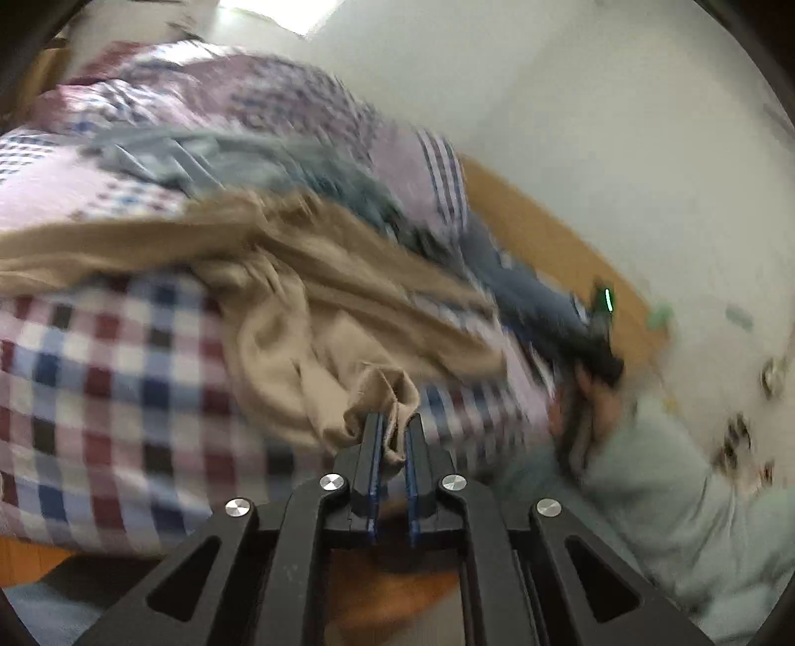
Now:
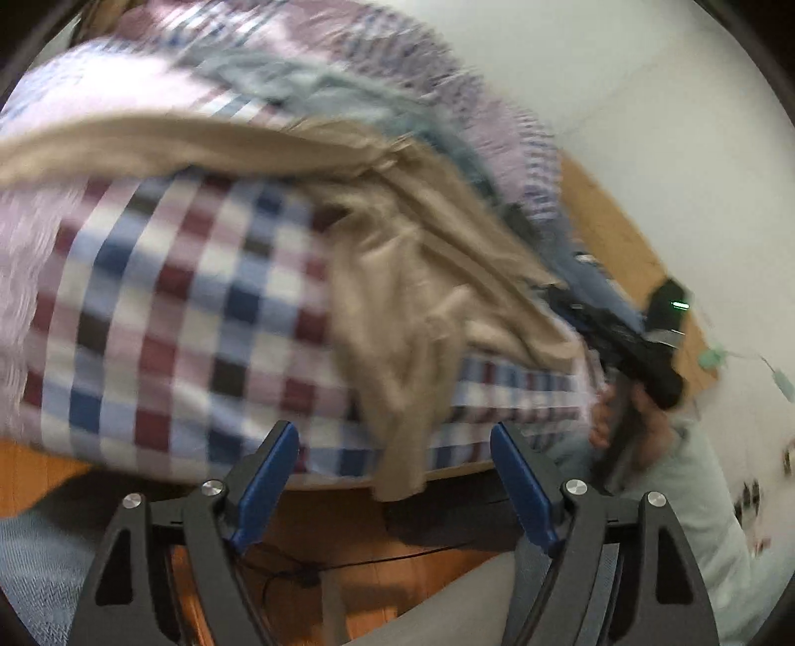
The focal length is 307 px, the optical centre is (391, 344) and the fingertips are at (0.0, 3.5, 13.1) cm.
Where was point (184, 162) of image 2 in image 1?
[85, 271]
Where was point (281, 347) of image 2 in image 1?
[195, 424]
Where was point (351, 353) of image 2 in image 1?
[257, 418]
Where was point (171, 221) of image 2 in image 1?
[85, 326]
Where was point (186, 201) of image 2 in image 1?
[95, 305]
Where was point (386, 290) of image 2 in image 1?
[280, 353]
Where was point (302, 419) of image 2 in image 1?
[228, 484]
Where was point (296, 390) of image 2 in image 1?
[216, 459]
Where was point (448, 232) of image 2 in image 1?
[341, 279]
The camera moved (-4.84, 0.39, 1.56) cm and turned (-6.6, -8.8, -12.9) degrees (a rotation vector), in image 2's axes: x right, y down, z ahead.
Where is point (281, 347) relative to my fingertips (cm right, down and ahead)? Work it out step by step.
Same point in image 1: (195, 424)
Lens distortion: too large to triangulate
Depth by eye ≈ 19.7 cm
Right of the camera ≈ -7.3 cm
Down from the camera ≈ 0.2 cm
From the fingertips = (right, down, depth) - fingertips = (-7.3, 0.2, 19.7) - (0.0, 3.5, 13.1) = (-7.3, -3.3, 6.6) cm
Would the fingertips close on that exact spot? no
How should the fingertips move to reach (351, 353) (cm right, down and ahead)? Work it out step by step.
Same point in image 1: (257, 418)
Lens distortion: too large to triangulate
Depth by eye ≈ 21.9 cm
Right of the camera = (x - centre x) * depth / focal length = (351 - 391) * 21.9 / 307 = -2.9 cm
Down from the camera = (y - centre y) * depth / focal length = (353 - 344) * 21.9 / 307 = 0.6 cm
From the fingertips = (right, down, depth) - fingertips = (-2.9, 0.6, 21.9) - (0.0, 3.5, 13.1) = (-2.9, -2.9, 8.8) cm
Would the fingertips close on that exact spot? no
